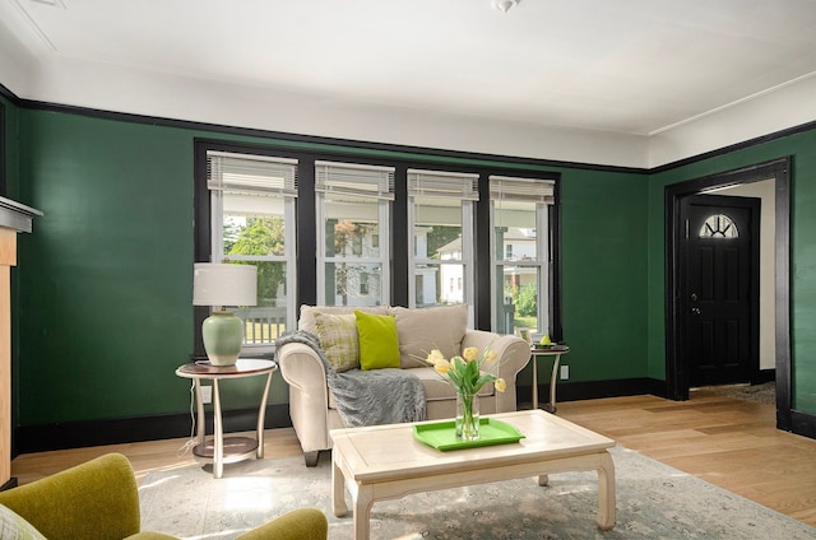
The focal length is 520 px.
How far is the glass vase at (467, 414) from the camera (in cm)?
229.7
